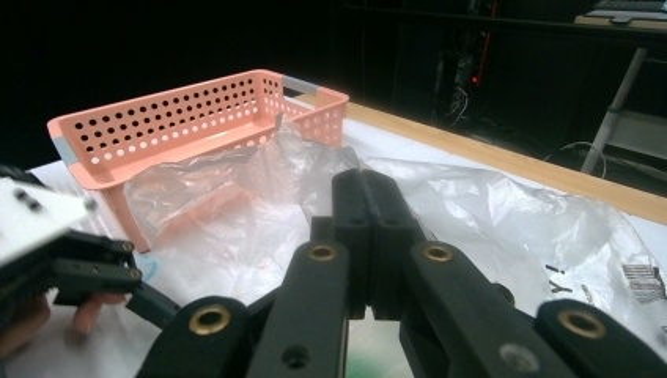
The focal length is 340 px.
Is point (633, 279) or point (479, 25) the nearer one? point (633, 279)
Which one's nearer, point (216, 336) or point (103, 115)? point (216, 336)
Looking at this photo, is point (395, 304) farther from the camera than point (73, 16)? Reply YES or NO. NO.
